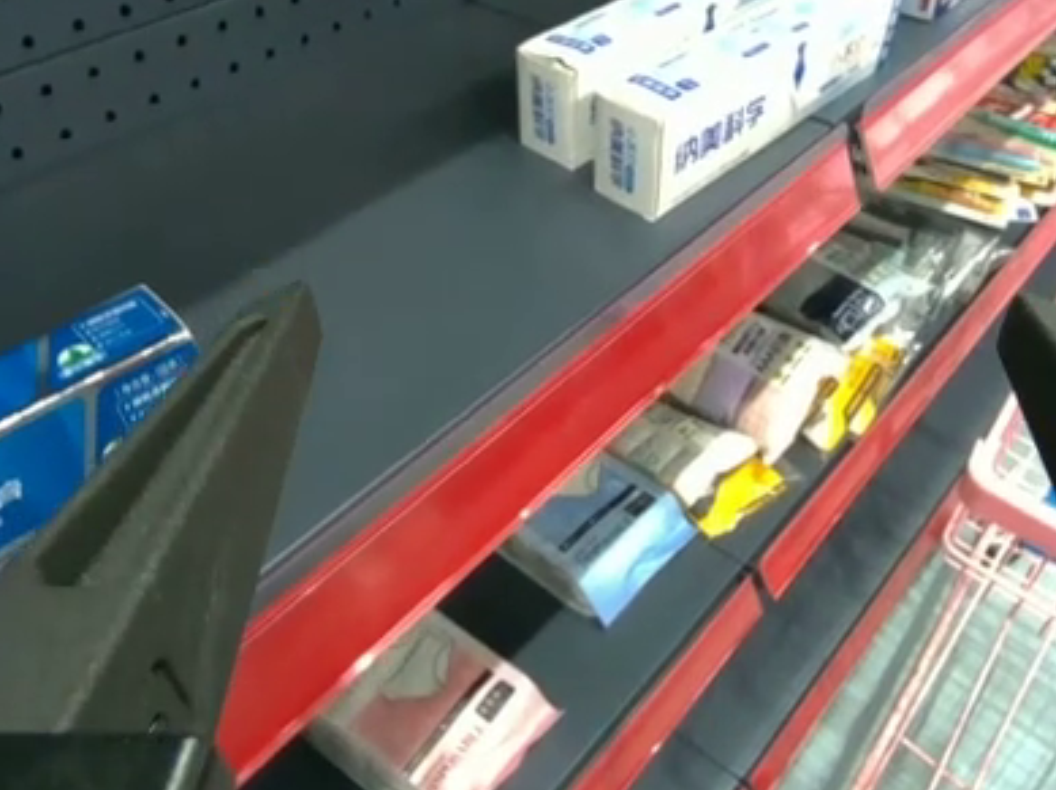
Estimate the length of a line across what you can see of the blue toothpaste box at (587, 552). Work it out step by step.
Real span ≈ 12.5 cm
Edge pixels: (551, 592), (652, 483)
Apparent span = √((652 - 551)² + (592 - 483)²) = 149 px
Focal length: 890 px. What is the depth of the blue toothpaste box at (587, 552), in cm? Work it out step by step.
Depth = focal length × real span / apparent span = 890 × 12.5 / 149 = 74.7 cm
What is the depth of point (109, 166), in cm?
46.1
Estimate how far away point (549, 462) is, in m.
0.339
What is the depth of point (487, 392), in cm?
32.4
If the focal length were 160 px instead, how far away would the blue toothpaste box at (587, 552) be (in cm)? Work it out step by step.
Depth = focal length × real span / apparent span = 160 × 12.5 / 149 = 13.4 cm
